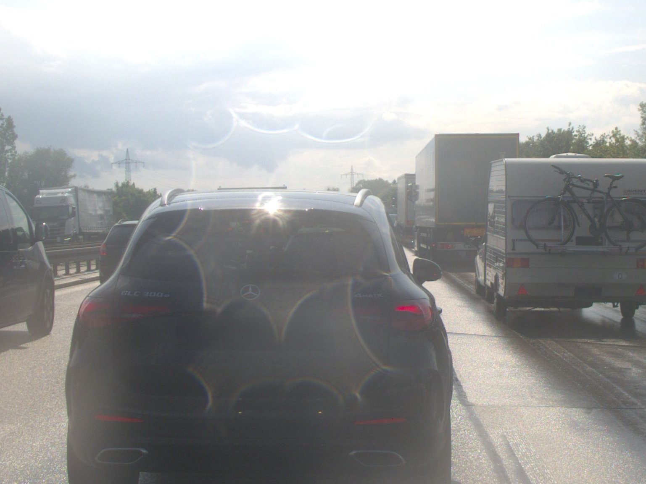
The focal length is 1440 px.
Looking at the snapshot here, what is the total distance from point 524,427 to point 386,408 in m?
4.65

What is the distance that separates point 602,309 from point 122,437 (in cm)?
1515

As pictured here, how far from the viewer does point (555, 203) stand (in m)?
19.7

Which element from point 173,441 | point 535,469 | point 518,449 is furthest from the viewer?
point 518,449

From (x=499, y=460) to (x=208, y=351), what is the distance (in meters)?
3.48

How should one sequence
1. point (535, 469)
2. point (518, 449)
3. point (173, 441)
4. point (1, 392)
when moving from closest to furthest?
1. point (173, 441)
2. point (535, 469)
3. point (518, 449)
4. point (1, 392)

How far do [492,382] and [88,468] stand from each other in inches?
301

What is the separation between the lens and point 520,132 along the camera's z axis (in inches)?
1707

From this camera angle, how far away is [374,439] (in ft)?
20.6

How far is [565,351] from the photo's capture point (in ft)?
65.5

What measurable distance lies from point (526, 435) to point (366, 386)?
3.95m

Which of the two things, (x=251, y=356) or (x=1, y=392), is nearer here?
(x=251, y=356)

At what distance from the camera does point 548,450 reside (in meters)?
9.48

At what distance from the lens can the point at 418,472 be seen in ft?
20.5

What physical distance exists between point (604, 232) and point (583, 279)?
0.71 meters

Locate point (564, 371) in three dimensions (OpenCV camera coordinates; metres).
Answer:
(3.33, 1.77, 19.90)

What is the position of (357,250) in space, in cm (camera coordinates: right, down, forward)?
(15, 4, 627)

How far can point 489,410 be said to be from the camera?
11318mm

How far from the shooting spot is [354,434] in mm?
6210

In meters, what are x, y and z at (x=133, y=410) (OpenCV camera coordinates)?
(-0.83, 0.73, 6.30)

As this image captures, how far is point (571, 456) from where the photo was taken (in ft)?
30.1

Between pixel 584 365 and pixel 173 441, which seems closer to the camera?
pixel 173 441
